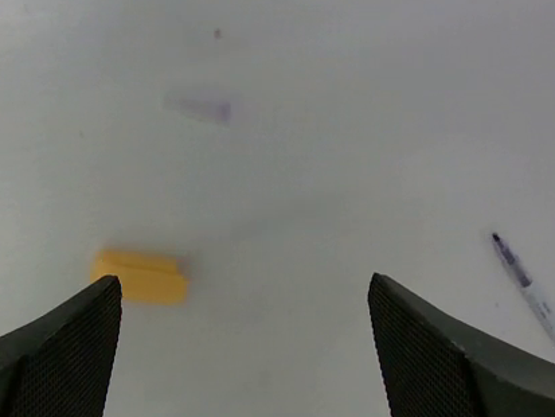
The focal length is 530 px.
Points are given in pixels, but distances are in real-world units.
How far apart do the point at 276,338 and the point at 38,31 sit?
195 mm

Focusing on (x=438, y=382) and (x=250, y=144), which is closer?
(x=438, y=382)

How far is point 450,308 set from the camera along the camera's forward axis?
0.332m

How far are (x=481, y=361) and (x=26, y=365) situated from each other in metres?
0.077

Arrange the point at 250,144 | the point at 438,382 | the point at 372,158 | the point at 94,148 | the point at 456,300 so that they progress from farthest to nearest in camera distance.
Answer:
1. the point at 456,300
2. the point at 372,158
3. the point at 250,144
4. the point at 94,148
5. the point at 438,382

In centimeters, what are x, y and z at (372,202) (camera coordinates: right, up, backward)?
(5.3, 0.3, -29.9)

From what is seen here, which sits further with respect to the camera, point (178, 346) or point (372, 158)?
point (372, 158)

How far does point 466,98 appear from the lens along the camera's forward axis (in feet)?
1.012

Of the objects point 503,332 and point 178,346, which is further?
point 503,332

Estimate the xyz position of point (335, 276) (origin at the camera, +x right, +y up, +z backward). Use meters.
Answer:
(0.032, -0.038, -0.299)

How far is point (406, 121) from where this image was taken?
0.975 feet

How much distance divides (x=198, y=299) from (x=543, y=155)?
0.231 m

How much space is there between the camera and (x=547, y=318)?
36.1 centimetres

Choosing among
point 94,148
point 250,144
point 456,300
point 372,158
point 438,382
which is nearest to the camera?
point 438,382

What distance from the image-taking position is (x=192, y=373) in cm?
27.9

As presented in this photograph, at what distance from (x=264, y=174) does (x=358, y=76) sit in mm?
73

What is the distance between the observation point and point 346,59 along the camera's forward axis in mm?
278

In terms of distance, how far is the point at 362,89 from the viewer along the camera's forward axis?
0.933 ft

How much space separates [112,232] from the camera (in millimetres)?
251

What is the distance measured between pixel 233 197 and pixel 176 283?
0.171 ft

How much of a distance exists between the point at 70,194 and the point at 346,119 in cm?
14.6

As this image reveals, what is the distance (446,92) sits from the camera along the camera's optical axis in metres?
0.303

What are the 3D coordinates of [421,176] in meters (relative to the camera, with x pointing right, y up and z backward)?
(0.082, 0.018, -0.307)
